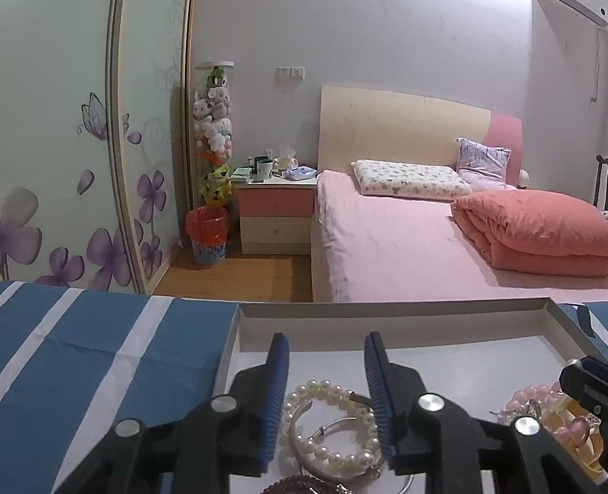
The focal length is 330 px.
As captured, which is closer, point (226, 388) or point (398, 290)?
point (226, 388)

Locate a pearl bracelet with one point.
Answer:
(329, 426)

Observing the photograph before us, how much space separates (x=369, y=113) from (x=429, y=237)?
3.365ft

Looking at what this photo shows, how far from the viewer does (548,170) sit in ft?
6.578

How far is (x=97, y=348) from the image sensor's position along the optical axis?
244 millimetres

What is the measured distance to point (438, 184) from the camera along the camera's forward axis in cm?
162.3

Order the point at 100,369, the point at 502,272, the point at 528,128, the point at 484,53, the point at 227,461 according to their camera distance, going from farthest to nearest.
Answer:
1. the point at 528,128
2. the point at 484,53
3. the point at 502,272
4. the point at 100,369
5. the point at 227,461

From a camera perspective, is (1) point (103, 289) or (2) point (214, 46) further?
(2) point (214, 46)

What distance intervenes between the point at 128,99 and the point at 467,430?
62.40 inches

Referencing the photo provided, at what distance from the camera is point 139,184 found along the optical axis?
4.667 feet

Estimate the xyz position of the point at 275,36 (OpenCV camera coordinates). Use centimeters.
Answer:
(-20.0, -133.1, 172.6)

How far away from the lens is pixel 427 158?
6.423 feet

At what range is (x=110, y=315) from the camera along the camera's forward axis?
29.0cm

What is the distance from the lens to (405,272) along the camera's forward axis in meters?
0.992

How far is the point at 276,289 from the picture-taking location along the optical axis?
5.406ft

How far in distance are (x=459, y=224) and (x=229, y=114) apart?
1.517m

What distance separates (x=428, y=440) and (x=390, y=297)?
0.847 meters

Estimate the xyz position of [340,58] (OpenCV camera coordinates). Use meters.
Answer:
(0.209, -1.194, 1.784)
